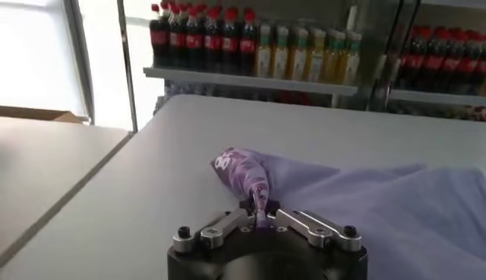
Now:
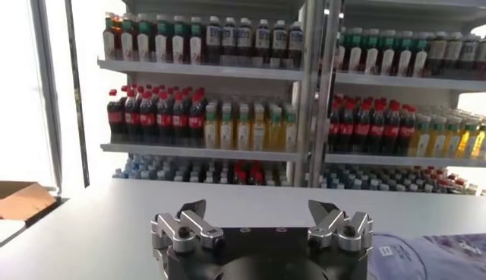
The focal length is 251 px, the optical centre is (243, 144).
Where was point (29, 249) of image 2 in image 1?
[147, 156]
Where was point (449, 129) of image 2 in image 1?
out of view
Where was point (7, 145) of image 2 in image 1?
[35, 72]
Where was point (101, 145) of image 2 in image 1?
[144, 69]
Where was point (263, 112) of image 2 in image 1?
[324, 37]
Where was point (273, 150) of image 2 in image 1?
[330, 82]
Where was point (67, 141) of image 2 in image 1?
[96, 69]
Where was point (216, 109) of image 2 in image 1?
[271, 32]
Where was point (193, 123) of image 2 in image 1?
[245, 48]
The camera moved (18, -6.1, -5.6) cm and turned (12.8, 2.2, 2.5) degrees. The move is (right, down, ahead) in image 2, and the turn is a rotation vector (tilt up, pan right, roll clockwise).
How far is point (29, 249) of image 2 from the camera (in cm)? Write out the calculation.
Same point in image 1: (147, 156)
Lens distortion: small
Corrected for the turn = (147, 156) rotated by (-12.8, -2.2, -2.5) degrees = (134, 219)
Shift in x = 134 - 29 = 105 px
Pixels from centre = 134 - 243 = -109 px
Depth = (focal length * move right - pixels from centre * move ahead) / shift = (251 * 18 - (-109) * (-5.6)) / 105 = (4518 - 610.4) / 105 = 3907.6 / 105 = 37.2 cm
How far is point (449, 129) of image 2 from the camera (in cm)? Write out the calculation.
Same point in image 1: out of view, so can't triangulate
Estimated depth ~ 116.2 cm
